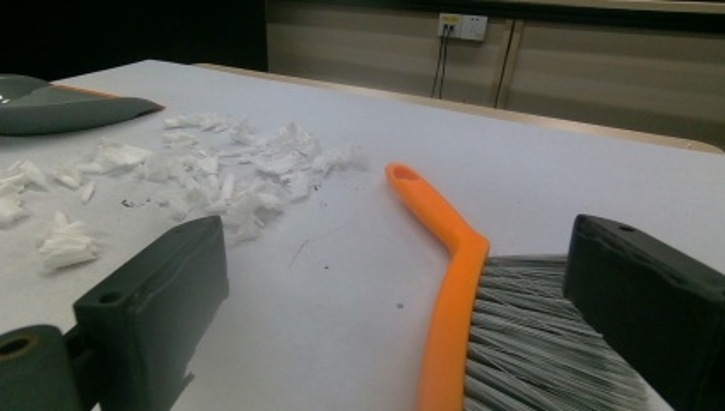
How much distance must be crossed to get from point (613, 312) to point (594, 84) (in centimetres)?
149.7

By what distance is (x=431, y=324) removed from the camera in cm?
16.4

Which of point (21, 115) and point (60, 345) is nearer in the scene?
point (60, 345)

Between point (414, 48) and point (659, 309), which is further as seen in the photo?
point (414, 48)

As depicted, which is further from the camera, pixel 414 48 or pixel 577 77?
pixel 414 48

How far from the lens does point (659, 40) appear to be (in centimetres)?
115.5

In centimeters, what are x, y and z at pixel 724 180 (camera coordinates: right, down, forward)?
(29.4, -2.0, 30.0)

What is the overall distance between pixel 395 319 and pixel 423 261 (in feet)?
0.148

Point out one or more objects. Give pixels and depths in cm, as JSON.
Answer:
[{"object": "bristles", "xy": [532, 343], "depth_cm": 16.1}]

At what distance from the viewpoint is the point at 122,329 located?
0.186ft

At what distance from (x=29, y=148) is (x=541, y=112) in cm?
147.4

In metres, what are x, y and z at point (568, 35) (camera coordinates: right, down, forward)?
(0.699, -0.574, 1.249)

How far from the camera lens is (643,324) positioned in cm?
6.5

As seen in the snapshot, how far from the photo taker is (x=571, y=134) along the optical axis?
380 millimetres

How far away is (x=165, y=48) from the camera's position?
1230mm

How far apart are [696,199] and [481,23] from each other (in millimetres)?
1232

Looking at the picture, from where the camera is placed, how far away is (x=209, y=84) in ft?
1.642

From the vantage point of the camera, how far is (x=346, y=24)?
1.518 metres
